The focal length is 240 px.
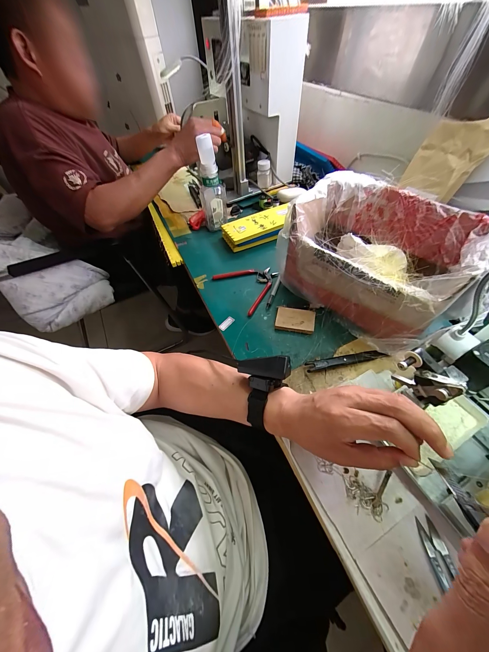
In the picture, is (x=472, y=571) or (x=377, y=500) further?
(x=377, y=500)

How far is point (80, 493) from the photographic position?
0.198 m

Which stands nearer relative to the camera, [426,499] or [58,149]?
[426,499]

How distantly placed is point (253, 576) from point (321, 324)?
1.331ft

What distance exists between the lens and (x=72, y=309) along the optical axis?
2.358 ft

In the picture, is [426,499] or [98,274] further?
[98,274]

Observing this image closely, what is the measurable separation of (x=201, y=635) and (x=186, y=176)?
1.032 m

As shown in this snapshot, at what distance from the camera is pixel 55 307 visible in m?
0.674

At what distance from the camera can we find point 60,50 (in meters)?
0.537

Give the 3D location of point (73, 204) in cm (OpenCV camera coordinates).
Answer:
(-39.2, -27.9, 54.4)

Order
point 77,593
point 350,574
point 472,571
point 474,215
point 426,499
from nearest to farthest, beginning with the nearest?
point 472,571
point 77,593
point 350,574
point 426,499
point 474,215

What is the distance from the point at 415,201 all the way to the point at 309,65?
863mm

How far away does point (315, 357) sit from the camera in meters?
0.412

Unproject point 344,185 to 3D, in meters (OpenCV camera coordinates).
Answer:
(0.190, -0.265, 0.448)

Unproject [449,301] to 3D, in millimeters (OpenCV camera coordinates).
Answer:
(265, -31, 306)

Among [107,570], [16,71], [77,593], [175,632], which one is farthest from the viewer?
[16,71]

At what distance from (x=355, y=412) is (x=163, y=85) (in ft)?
4.332

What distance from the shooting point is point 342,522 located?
28.5cm

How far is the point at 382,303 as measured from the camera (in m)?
0.363

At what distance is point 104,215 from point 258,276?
1.300 ft

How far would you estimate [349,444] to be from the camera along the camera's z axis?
0.252m

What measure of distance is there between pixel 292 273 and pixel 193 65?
0.791 meters

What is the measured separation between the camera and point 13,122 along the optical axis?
0.525 meters
